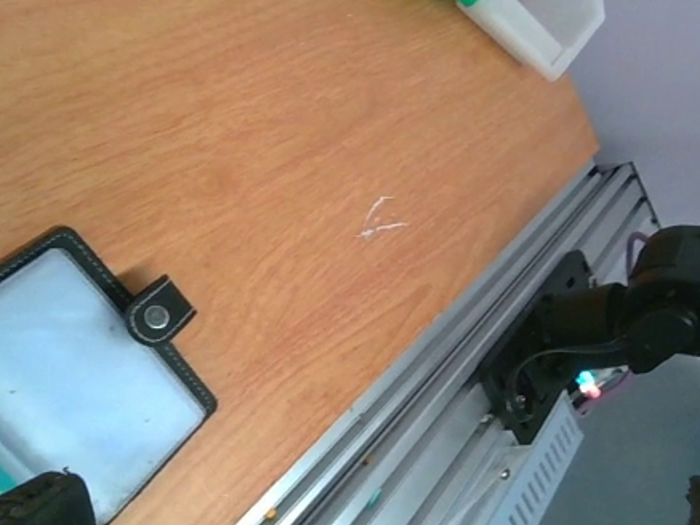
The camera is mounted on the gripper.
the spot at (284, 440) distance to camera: 12 in
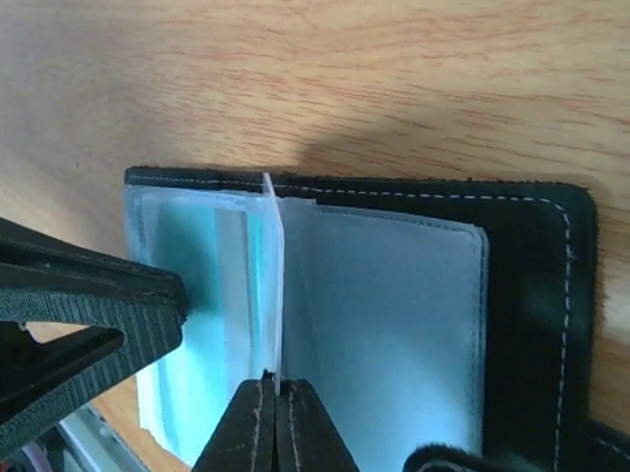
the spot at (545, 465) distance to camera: 4 in
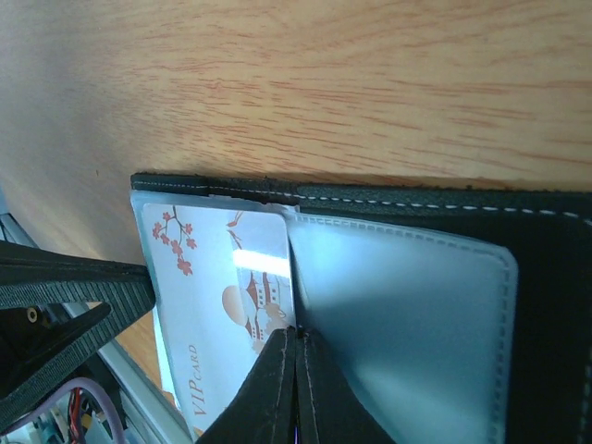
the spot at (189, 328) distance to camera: 5 in
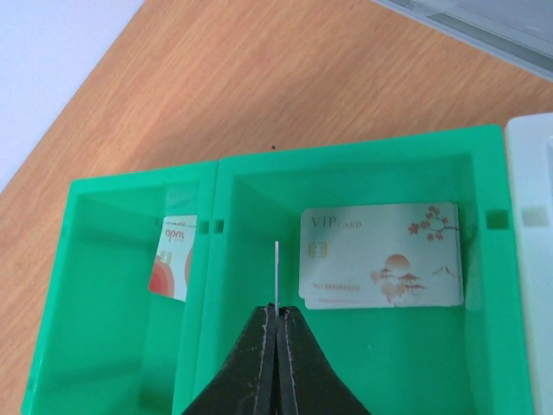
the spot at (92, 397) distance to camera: 9 in
